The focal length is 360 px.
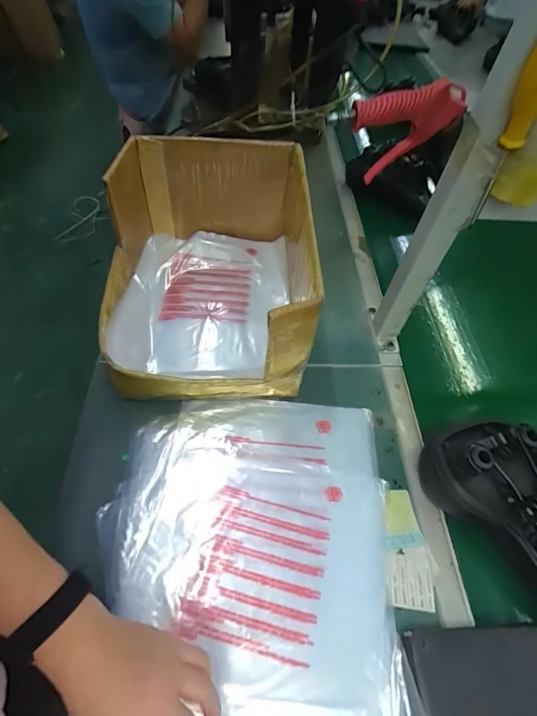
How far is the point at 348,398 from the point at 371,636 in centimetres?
32.2

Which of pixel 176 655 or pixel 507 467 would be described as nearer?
pixel 176 655

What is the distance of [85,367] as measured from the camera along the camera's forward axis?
4.638 feet

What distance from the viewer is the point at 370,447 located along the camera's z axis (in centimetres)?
57.2

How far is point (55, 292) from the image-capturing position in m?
1.657

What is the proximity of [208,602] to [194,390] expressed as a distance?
27.4 centimetres

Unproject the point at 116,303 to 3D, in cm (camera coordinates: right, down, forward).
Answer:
(-25.8, -9.3, 61.2)

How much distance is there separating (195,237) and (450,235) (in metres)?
0.504

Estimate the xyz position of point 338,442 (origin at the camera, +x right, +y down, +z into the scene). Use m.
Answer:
(0.111, 0.134, 0.574)

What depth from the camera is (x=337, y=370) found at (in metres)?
0.655

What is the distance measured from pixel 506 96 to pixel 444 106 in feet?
0.193

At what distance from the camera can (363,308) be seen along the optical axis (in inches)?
28.45

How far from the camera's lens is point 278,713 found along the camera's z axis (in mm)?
390

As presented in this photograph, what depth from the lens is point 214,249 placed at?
776 millimetres

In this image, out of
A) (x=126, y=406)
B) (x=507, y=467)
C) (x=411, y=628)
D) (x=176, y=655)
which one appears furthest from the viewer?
(x=126, y=406)

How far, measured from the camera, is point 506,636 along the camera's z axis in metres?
0.424

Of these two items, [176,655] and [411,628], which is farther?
[411,628]

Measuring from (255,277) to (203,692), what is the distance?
0.631 metres

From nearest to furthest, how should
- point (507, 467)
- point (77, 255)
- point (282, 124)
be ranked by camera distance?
1. point (507, 467)
2. point (282, 124)
3. point (77, 255)

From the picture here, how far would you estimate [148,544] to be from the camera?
1.542ft

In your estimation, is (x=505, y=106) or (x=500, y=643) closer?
(x=505, y=106)

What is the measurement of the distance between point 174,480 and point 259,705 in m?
0.270

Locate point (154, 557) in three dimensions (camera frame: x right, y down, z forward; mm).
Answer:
(-147, 257, 464)
